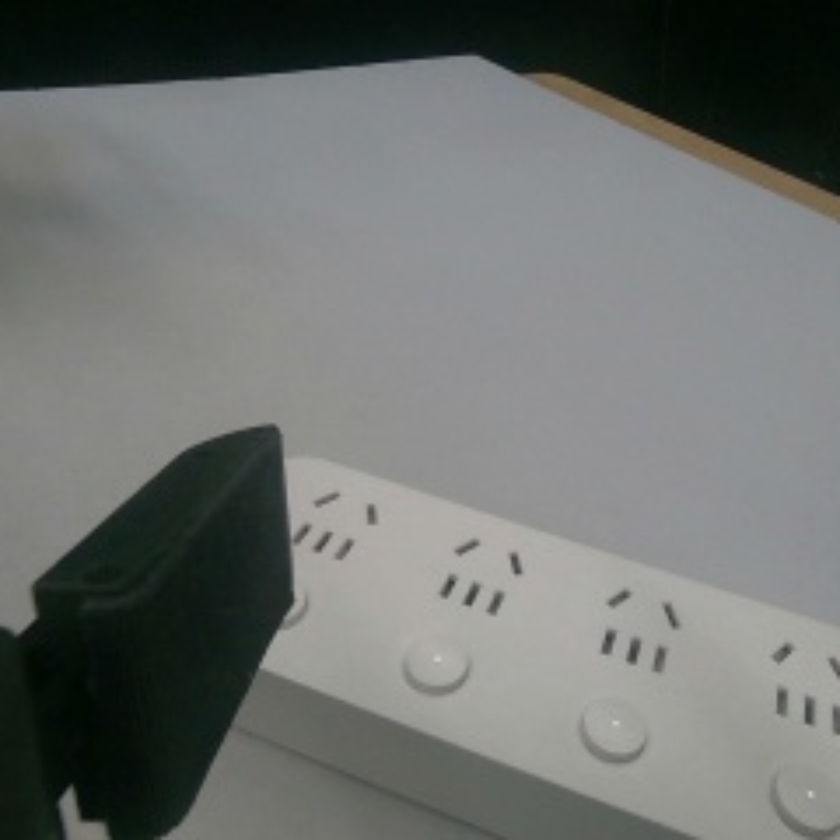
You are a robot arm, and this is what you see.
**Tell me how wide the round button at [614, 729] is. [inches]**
~0.5 inches.

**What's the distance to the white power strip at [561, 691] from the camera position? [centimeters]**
~17.4 centimeters.

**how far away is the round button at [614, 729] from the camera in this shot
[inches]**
~6.5 inches.

